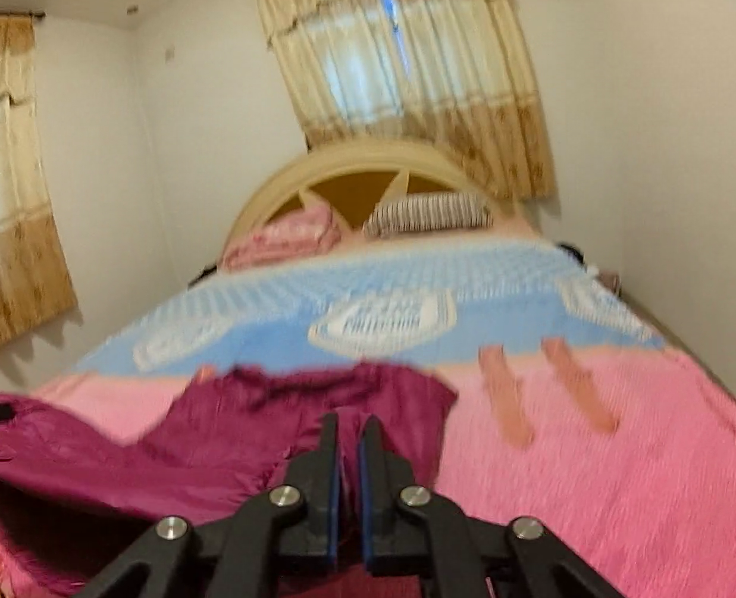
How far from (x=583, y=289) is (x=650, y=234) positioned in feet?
3.771

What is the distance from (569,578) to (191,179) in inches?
105.49

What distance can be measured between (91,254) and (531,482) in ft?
7.712

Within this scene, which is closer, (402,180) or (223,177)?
(402,180)

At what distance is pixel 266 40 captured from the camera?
1.800 m

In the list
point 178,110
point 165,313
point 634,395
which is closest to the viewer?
point 634,395

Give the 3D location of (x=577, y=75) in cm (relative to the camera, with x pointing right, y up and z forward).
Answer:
(122.4, 132.0, 156.7)

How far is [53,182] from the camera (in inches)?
55.81

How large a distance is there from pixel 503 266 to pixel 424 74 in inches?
53.64

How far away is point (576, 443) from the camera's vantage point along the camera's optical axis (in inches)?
14.05

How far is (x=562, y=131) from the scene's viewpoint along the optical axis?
5.638ft

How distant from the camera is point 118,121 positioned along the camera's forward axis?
1.900m

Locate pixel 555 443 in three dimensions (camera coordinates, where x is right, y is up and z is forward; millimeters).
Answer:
(226, -165, 368)

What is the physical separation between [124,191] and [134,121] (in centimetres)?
59.3

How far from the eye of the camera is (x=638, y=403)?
0.389 meters

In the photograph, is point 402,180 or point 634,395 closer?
point 634,395

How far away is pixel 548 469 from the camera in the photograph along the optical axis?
0.334 metres

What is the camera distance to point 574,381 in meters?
0.476

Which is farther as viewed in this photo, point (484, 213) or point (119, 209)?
point (119, 209)

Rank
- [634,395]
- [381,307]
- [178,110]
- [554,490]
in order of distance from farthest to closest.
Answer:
1. [178,110]
2. [381,307]
3. [634,395]
4. [554,490]

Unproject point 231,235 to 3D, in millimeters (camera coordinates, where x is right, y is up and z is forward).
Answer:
(-887, 431, 2261)

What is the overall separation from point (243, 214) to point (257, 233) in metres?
0.501

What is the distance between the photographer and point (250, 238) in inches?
70.70
